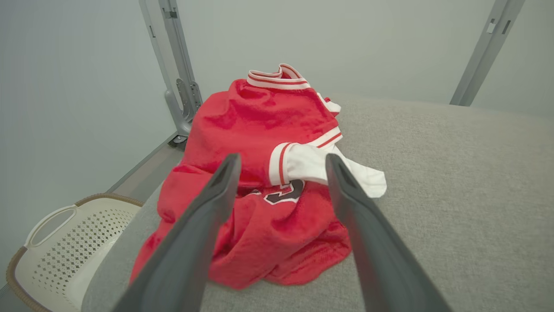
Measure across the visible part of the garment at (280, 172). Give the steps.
True size ≈ 22.9 cm
Opposite edges: (227, 285), (318, 93)
Size in pixels = √((318 - 227)² + (285 - 93)²) = 212 px
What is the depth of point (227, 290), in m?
0.171
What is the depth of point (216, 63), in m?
0.714
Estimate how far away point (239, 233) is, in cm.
15.8
